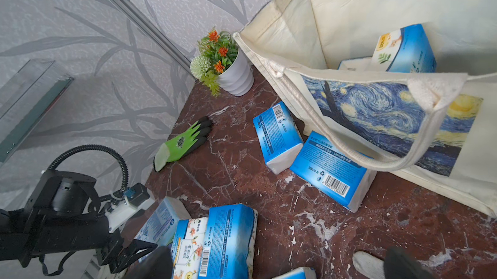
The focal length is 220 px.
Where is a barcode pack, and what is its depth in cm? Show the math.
Location: (280, 138)
Endpoints: (260, 146), (297, 129)
Size in pixels = √((297 − 260)² + (146 − 129)²) = 41 px
Actual size ≈ 9.0 cm
Distance = focal length × actual size / size in pixels = 220 × 9.0 / 41 = 48.3 cm
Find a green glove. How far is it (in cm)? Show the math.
Location: (186, 142)
Endpoints: (153, 163), (211, 125)
Size in pixels = √((211 − 153)² + (163 − 125)²) = 69 px
Actual size ≈ 24.2 cm
Distance = focal length × actual size / size in pixels = 220 × 24.2 / 69 = 77.2 cm
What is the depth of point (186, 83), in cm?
96.5
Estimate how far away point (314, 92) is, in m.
0.393
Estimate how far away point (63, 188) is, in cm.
36.4
